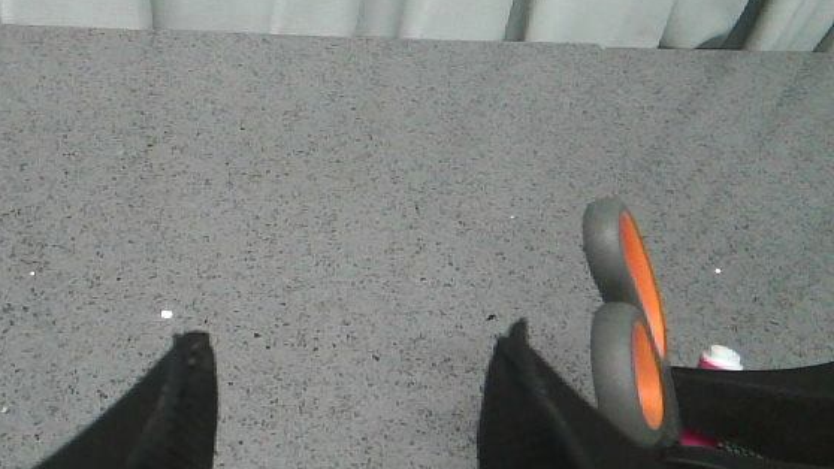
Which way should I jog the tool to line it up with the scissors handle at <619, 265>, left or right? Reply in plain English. Confirmed: right.
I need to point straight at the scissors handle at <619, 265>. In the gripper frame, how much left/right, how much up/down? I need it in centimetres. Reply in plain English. It's 7.6 cm right and 2.5 cm down.
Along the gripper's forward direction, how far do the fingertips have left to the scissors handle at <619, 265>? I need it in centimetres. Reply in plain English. Around 8.9 cm to go.
